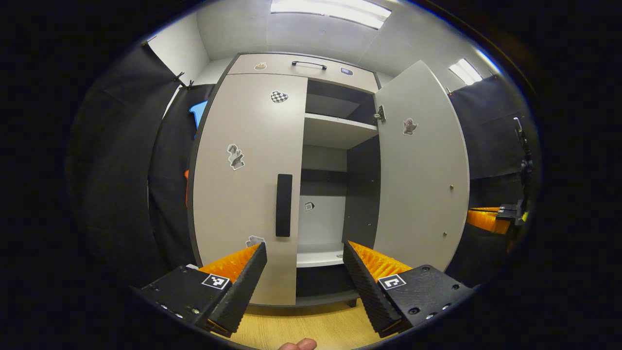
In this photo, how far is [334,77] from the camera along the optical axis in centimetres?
38.1

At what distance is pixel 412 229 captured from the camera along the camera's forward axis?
0.259 meters

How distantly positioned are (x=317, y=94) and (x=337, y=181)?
1.335 ft

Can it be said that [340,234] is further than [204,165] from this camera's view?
Yes

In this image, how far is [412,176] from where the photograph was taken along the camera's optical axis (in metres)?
0.278

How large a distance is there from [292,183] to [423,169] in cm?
27.4

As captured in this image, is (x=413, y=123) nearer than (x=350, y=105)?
Yes

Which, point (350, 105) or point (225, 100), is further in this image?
point (350, 105)

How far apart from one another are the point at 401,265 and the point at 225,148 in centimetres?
36.0

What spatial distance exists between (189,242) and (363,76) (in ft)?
3.657

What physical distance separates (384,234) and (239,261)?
368mm

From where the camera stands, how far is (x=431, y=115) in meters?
0.211

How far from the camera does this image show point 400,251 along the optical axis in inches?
10.83

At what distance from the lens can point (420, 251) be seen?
21.8 centimetres

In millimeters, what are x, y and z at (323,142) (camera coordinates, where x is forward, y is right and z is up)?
(565, 51, 147)

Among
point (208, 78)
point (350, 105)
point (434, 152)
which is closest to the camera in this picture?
point (434, 152)

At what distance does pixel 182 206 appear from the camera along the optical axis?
0.558m

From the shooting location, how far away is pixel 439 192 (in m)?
0.205

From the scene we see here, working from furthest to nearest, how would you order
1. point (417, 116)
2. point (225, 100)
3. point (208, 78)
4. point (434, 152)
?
point (208, 78), point (225, 100), point (417, 116), point (434, 152)

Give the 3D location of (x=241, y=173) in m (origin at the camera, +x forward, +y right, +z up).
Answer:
(0.303, -0.145, 0.009)

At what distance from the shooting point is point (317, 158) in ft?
2.117

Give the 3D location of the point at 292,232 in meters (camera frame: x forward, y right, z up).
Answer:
(0.318, -0.038, -0.137)

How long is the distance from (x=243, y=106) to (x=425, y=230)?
0.496m
